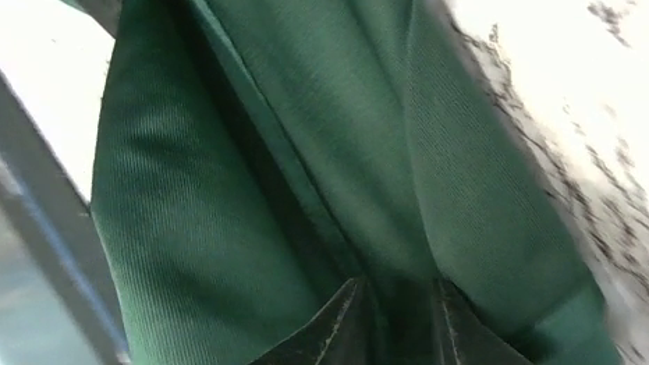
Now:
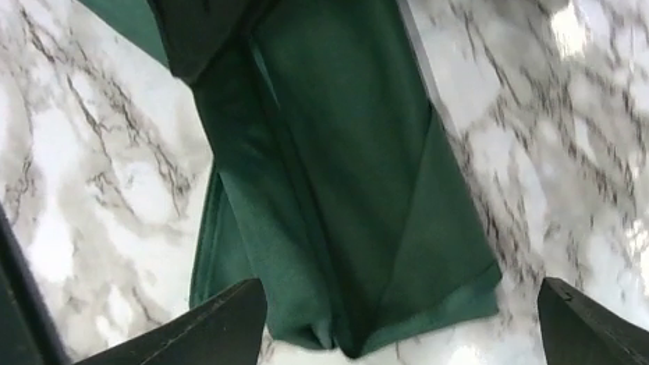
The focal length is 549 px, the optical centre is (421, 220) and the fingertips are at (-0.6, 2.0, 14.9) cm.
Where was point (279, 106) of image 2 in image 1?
[237, 57]
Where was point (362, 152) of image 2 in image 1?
[338, 98]
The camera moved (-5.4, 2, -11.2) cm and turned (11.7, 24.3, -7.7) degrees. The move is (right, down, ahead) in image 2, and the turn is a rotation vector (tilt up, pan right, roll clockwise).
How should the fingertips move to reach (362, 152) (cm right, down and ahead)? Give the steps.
Match in image 1: (338, 98)
Lens distortion: small
Corrected for the turn = (338, 98) rotated by (-11.7, -24.3, 7.7) degrees = (86, 174)
Disparity in x = 86 − 362 = -276 px
Pixels from centre = 86 − 421 = -335 px
Depth = (focal length × move right − pixels from centre × move ahead) ÷ disparity = (549 × (-5.4) − (-335) × (-11.2)) ÷ (-276) = (-2964.6 − 3752) ÷ (-276) = -6716.6 ÷ (-276) = 24.3 cm
Right of the camera = (x − centre x) × depth ÷ focal length = (362 − 421) × 24.3 ÷ 549 = -2.6 cm
Down from the camera = (y − centre y) × depth ÷ focal length = (152 − 220) × 24.3 ÷ 549 = -3.0 cm
Offset = (right, down, depth) − fingertips = (-2.6, -3.0, 24.3) − (-0.6, 2.0, 14.9) = (-2.0, -5.0, 9.4) cm
Between the fingers? no
